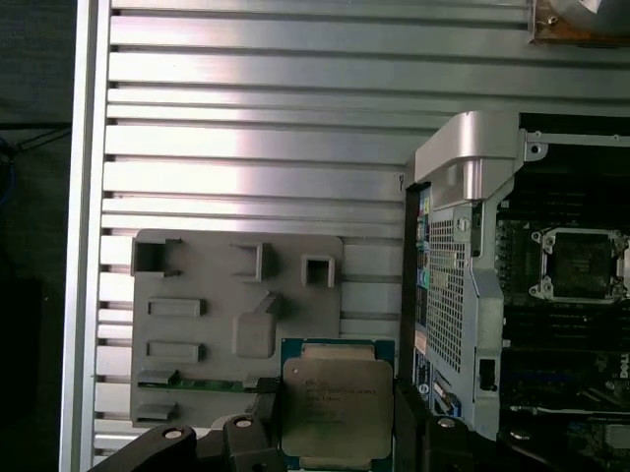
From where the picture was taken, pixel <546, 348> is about 15.4 inches away.
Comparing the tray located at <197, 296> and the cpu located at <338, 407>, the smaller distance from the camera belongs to the cpu.
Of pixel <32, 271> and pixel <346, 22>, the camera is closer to pixel <346, 22>.
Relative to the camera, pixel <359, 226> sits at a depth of 16.5 inches.
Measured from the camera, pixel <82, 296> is 16.7 inches away.
